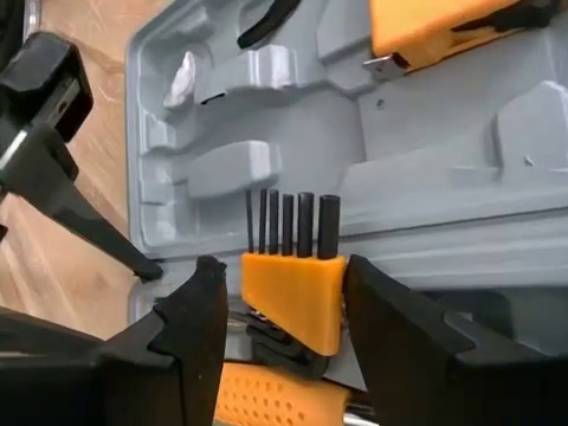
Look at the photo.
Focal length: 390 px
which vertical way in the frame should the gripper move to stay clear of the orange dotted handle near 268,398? Up.
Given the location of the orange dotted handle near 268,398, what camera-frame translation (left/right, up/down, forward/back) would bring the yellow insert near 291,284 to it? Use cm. Left 0.7 cm / down 4.2 cm / forward 1.5 cm.
